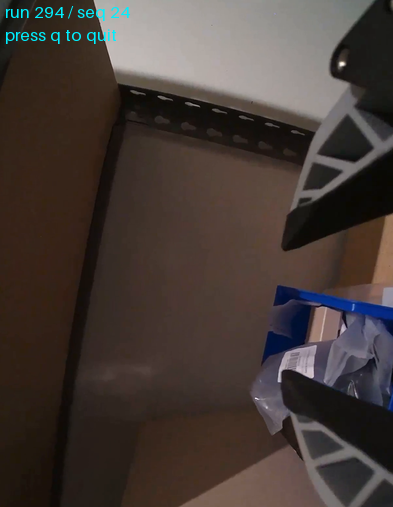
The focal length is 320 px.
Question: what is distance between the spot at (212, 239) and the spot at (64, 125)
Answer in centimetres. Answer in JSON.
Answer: {"result_cm": 25.9}

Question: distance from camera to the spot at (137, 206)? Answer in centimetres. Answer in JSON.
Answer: {"result_cm": 47.1}

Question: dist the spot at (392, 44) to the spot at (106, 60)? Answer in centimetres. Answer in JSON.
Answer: {"result_cm": 36.9}

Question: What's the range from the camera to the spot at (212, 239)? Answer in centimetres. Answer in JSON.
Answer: {"result_cm": 48.0}

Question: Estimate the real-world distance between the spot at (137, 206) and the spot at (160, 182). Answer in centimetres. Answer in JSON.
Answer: {"result_cm": 4.8}

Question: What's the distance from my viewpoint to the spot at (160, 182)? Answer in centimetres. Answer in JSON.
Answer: {"result_cm": 47.7}

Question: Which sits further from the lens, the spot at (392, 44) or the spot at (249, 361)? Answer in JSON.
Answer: {"result": "spot at (249, 361)"}

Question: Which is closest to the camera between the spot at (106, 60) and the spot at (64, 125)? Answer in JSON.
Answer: {"result": "spot at (64, 125)"}

